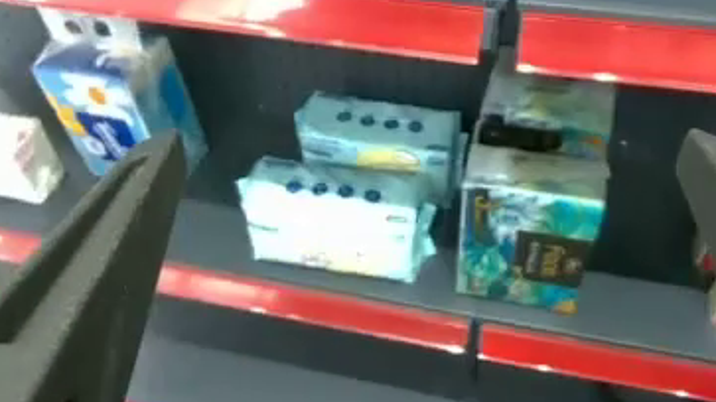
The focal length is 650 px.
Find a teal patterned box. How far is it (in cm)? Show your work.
Position in the image: (535, 194)
Edges: (463, 221), (596, 238)
Size in the image = sqrt((596 - 463)**2 + (238 - 221)**2) = 134 px
Actual size ~ 12.6 cm
Depth = focal length * actual size / size in the image = 650 * 12.6 / 134 = 61.1 cm
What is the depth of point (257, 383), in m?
1.03
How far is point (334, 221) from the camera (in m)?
0.70
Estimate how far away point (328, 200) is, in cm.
69.7
